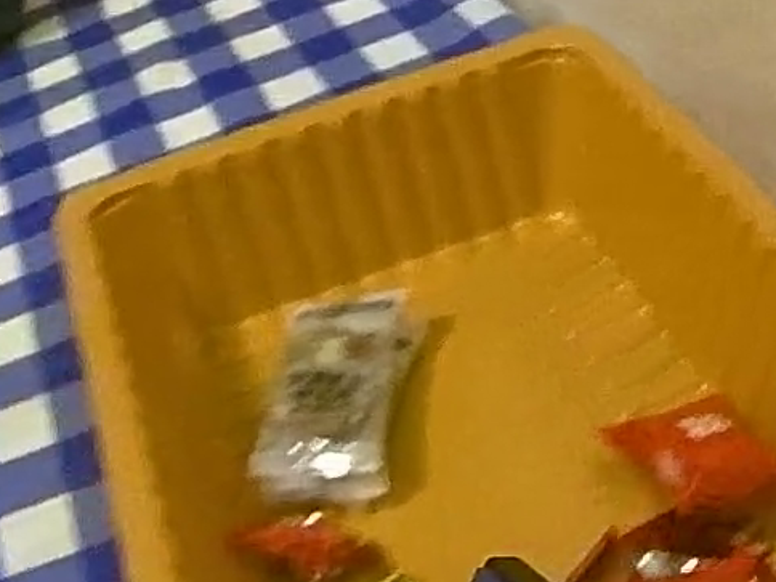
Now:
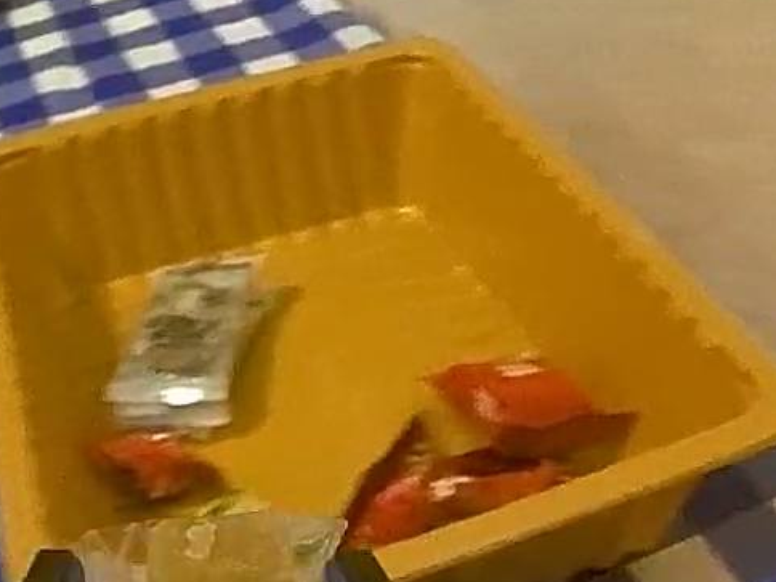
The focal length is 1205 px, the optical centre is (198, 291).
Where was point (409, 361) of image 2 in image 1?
[579, 410]
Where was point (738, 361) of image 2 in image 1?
out of view
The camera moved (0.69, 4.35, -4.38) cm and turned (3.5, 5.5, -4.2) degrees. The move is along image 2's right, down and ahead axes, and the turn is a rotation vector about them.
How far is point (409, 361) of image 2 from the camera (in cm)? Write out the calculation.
Match in image 1: (579, 410)
Lens distortion: too large to triangulate
Depth ≈ 43.9 cm
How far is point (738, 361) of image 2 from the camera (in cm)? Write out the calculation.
Match in image 1: out of view, so can't triangulate
Depth ≈ 31.2 cm
